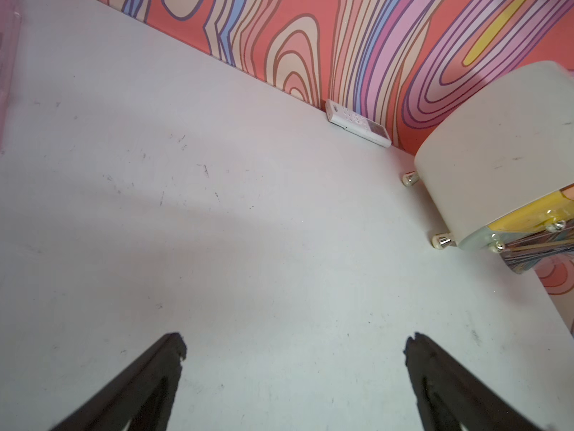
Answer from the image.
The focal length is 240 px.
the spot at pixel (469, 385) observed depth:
6.7 centimetres
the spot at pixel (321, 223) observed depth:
31.6 centimetres
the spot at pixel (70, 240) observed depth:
18.6 centimetres
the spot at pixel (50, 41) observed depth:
25.6 centimetres
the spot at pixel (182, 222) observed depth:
23.1 centimetres
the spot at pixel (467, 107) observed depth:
35.2 centimetres
